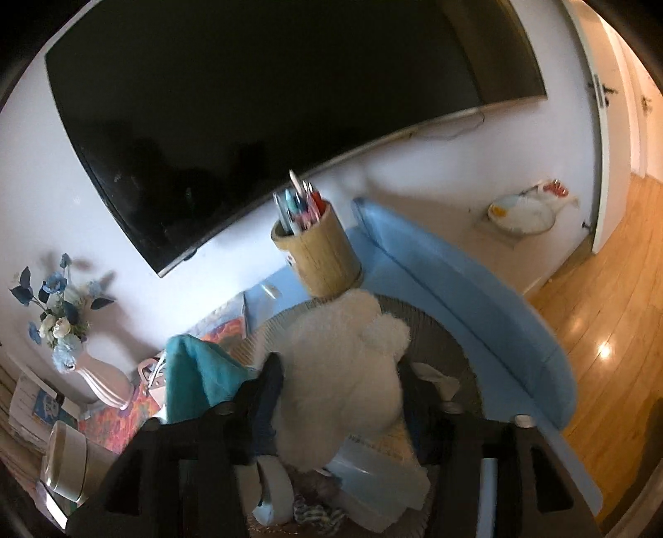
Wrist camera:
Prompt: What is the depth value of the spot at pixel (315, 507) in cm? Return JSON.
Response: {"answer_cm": 15.0}

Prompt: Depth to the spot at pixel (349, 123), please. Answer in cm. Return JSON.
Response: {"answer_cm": 30.8}

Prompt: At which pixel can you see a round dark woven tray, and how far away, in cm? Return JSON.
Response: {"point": [434, 342], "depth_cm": 19.4}

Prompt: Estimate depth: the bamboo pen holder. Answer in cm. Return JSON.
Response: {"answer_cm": 33.4}

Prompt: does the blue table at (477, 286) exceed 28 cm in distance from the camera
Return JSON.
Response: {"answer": false}

